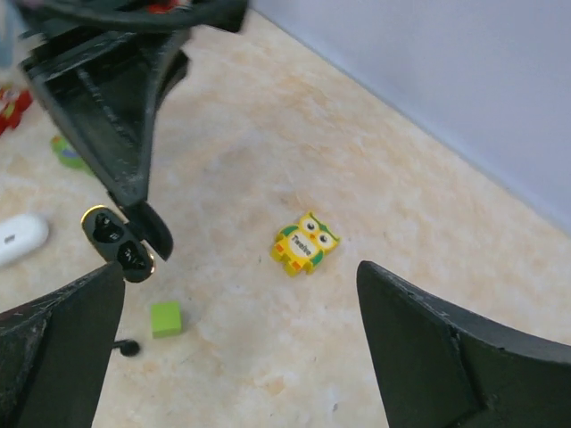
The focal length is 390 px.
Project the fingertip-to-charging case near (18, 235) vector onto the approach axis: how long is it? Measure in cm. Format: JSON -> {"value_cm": 13.6}
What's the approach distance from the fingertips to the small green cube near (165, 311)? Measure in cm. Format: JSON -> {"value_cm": 7.6}
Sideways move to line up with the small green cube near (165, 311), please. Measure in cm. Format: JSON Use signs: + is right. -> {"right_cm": -7.1}
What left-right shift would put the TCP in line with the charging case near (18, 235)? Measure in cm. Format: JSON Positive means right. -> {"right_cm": -21.2}
